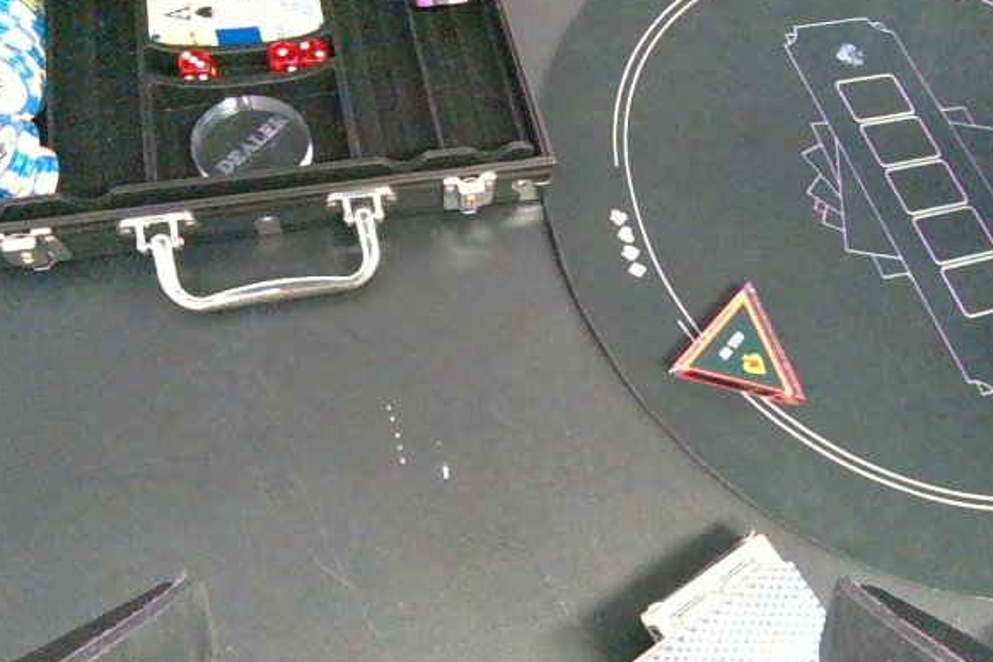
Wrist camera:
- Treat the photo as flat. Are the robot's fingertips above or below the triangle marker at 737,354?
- below
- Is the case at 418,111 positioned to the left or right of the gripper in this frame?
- left
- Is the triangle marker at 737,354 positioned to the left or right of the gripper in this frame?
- right
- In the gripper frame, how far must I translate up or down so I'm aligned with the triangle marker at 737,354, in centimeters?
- 6.3 centimeters down
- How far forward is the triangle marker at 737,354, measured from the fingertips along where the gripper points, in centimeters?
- 25.0 centimeters
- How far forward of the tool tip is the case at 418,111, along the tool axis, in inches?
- 13.0 inches
